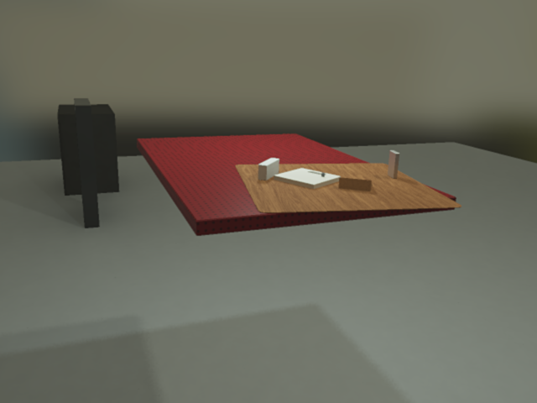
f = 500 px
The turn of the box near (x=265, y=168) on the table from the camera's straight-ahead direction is 21°.
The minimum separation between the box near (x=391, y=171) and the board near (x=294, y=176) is 13 cm.
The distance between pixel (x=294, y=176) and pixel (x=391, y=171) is 24 cm.
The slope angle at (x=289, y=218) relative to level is 90°.
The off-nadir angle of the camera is 73°.
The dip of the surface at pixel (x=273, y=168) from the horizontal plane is 89°.
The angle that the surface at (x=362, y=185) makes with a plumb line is 0°.
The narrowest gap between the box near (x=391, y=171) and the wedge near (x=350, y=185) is 9 cm.
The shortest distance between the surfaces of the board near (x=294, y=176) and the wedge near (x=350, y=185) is 1 cm.
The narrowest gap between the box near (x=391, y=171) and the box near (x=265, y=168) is 26 cm.
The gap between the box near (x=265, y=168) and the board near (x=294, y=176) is 1 cm.
